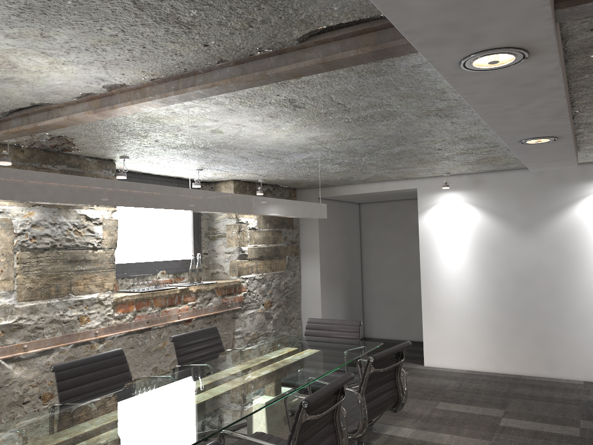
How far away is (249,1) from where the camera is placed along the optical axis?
1.48 meters

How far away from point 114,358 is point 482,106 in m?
2.45

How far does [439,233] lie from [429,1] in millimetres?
4794

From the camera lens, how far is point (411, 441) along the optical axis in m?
3.69

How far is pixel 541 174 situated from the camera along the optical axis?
529 cm

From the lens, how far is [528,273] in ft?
17.5

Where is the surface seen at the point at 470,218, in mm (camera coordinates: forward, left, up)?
(5627, -1907, 48)

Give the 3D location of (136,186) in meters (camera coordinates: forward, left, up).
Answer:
(2.29, 0.72, 0.16)

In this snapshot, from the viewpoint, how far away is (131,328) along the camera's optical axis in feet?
13.6

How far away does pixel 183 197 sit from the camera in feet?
8.39

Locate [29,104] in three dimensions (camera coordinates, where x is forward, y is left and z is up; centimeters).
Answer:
(248, 129, 57)

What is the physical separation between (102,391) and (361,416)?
1358mm

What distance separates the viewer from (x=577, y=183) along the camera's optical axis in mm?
5124

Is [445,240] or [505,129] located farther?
[445,240]

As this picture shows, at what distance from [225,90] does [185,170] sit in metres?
2.83

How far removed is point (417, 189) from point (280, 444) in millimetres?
3977

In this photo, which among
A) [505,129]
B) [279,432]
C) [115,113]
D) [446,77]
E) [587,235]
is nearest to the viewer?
[446,77]

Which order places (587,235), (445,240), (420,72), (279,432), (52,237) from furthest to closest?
(445,240)
(587,235)
(52,237)
(279,432)
(420,72)

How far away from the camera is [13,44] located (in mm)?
1740

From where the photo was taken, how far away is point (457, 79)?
6.01 ft

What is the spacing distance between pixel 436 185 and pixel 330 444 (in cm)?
401

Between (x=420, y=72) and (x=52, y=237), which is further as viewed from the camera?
(x=52, y=237)

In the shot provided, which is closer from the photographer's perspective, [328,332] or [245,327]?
[328,332]
